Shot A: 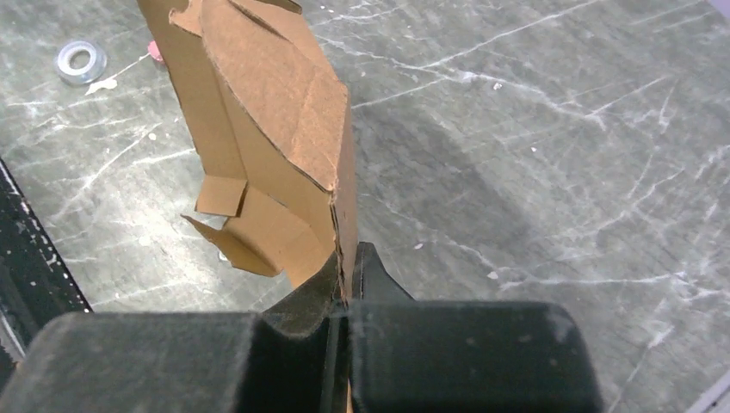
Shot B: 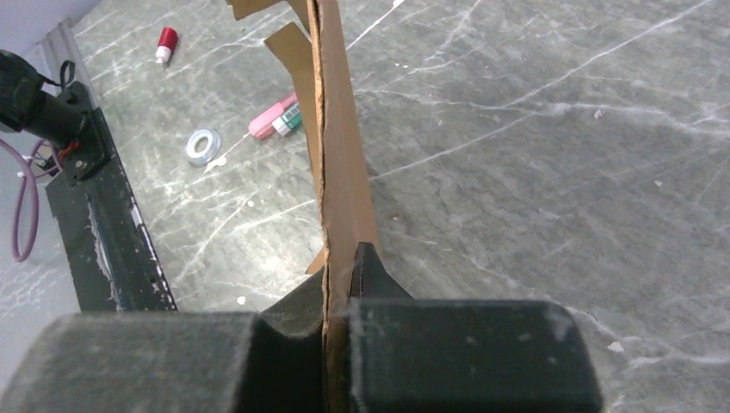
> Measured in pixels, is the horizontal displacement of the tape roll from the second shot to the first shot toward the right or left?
Left.
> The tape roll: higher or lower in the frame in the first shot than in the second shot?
Higher.
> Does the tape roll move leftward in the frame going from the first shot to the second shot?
No.
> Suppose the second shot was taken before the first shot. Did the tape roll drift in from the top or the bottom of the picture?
The bottom.
